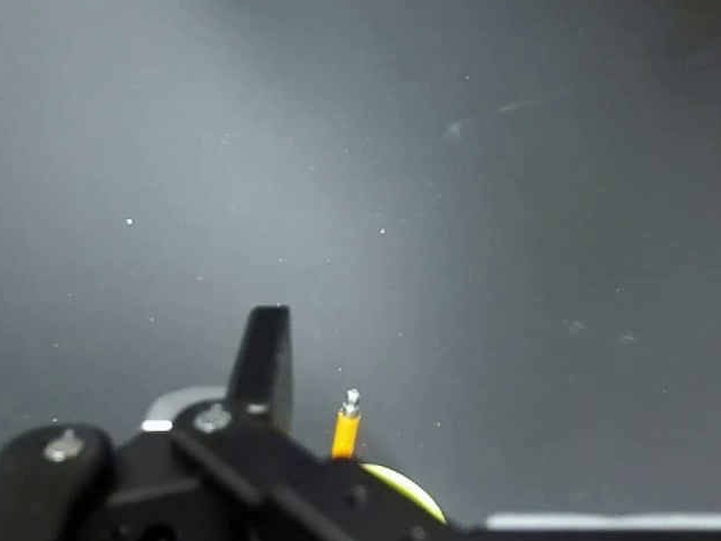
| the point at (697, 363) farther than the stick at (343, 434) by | 12 centimetres |
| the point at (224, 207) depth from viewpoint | 47 centimetres |
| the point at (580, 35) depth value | 49 centimetres |
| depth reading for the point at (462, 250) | 46 centimetres |
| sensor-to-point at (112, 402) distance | 45 centimetres |
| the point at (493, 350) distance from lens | 44 centimetres |
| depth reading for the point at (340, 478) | 10 centimetres |
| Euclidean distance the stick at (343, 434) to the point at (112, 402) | 18 centimetres |
